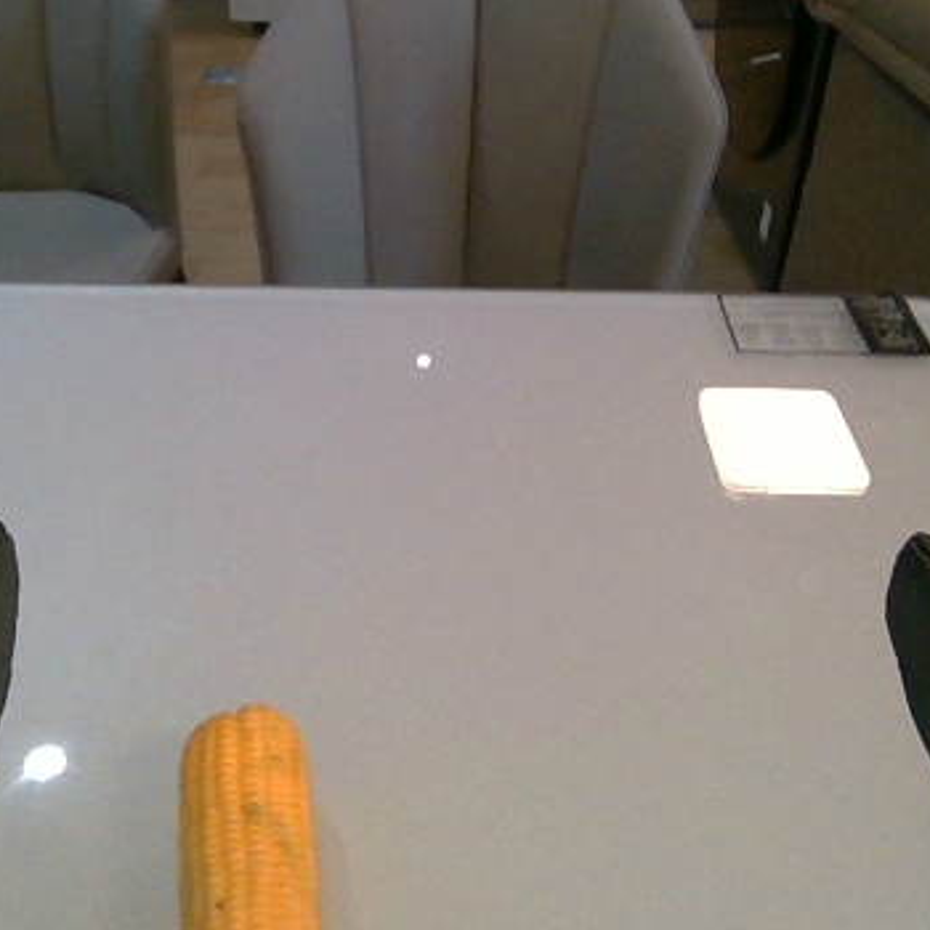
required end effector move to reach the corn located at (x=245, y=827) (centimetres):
5.2 left, 28.1 down, 16.6 forward
